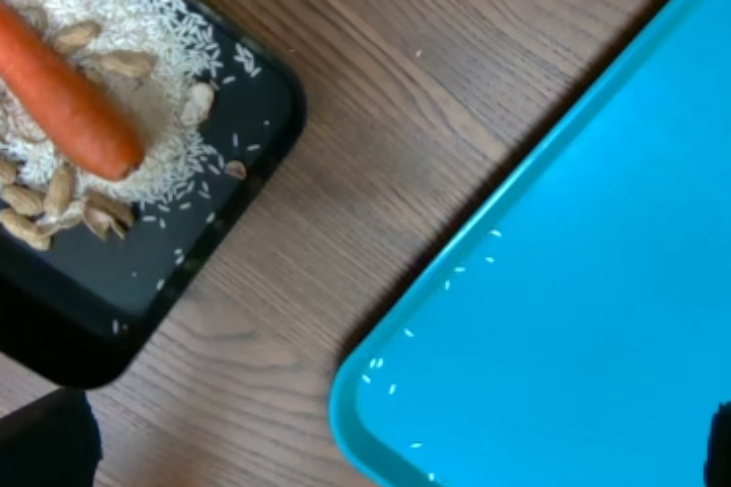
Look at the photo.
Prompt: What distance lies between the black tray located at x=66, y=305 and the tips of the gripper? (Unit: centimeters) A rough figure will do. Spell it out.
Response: Twenty-nine centimetres

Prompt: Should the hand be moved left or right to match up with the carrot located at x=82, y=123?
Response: Left

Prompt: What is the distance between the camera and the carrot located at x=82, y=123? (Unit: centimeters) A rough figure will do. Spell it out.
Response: Twenty-eight centimetres

